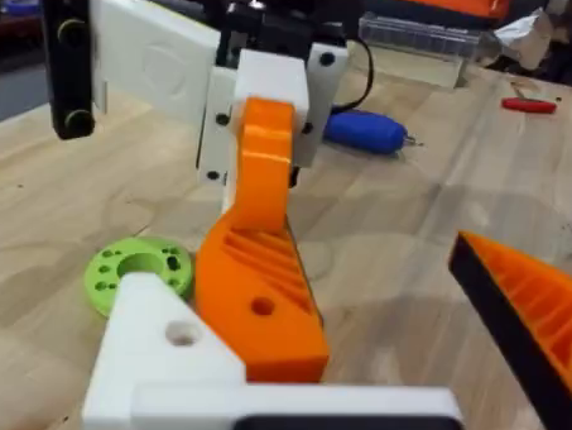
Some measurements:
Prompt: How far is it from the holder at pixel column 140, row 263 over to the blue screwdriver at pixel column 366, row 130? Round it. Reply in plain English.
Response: The direct distance between the holder at pixel column 140, row 263 and the blue screwdriver at pixel column 366, row 130 works out to 33 centimeters.

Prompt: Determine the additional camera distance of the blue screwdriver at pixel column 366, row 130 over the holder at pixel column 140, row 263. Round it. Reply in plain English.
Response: With the holder at pixel column 140, row 263 set to zero depth, the blue screwdriver at pixel column 366, row 130 sits at 19 centimeters.

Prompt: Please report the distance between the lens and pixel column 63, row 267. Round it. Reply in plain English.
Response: The photo places pixel column 63, row 267 at a depth of 39 centimeters.

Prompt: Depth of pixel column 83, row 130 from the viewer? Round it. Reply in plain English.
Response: From where the picture was taken, pixel column 83, row 130 is about 33 centimeters away.

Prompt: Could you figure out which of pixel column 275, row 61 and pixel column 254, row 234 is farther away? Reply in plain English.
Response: For pixel column 275, row 61 versus pixel column 254, row 234, the deeper object is pixel column 275, row 61.

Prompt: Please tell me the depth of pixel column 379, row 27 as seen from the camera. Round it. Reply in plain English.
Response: From the lens, pixel column 379, row 27 is about 81 centimeters away.

